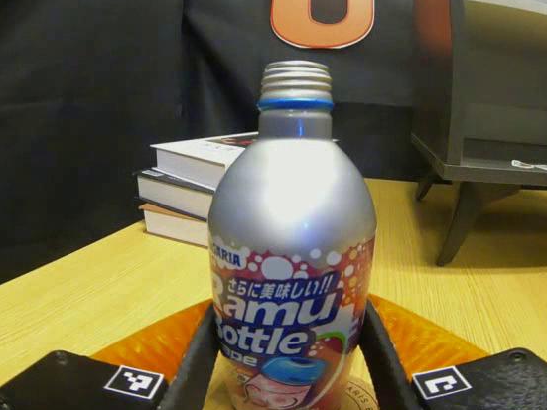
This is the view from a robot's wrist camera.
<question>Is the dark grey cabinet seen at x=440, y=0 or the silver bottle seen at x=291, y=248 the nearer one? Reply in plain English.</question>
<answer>Should be the silver bottle.</answer>
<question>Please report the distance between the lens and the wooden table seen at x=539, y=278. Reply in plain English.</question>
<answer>Roughly 25.7cm from the viewpoint.</answer>
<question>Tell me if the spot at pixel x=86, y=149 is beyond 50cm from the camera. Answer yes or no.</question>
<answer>Yes.</answer>
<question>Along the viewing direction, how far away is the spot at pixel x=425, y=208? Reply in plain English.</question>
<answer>50.1cm or so.</answer>
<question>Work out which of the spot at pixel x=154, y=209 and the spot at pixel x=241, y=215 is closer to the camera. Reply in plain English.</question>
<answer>The spot at pixel x=241, y=215, it seems.</answer>
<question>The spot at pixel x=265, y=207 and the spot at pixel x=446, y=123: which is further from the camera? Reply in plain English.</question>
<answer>The spot at pixel x=446, y=123, it's more distant.</answer>
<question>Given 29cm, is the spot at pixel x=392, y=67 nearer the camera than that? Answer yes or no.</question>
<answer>No.</answer>
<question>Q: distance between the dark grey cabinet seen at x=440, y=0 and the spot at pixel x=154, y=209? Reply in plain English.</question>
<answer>About 43.9cm.</answer>
